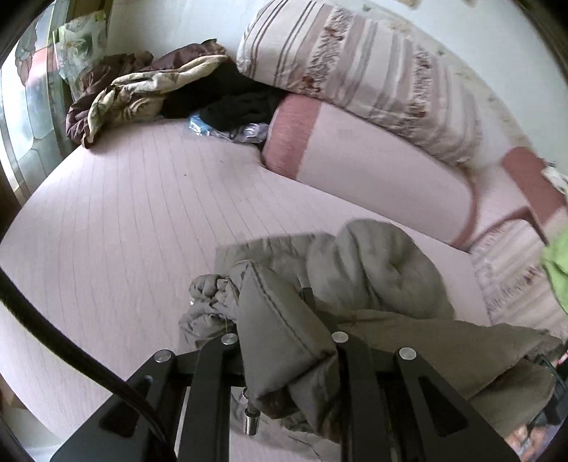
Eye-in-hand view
**How do the spot at pixel (258, 388) and the spot at pixel (292, 166) compare, which is closer to the camera?**
The spot at pixel (258, 388).

**Identify whichever of the spot at pixel (451, 227) and the spot at pixel (148, 231) lies farther from the camera.**
The spot at pixel (451, 227).

**Need depth of the spot at pixel (324, 72) from the camera. Answer in inches. No need to be exact.**
18 inches.

**Give me the depth of the spot at pixel (395, 355). Answer in inches. No need to be exact.**
3 inches.

**What's the camera's distance to the spot at pixel (307, 210), in inches? No need to be exact.**
21 inches.

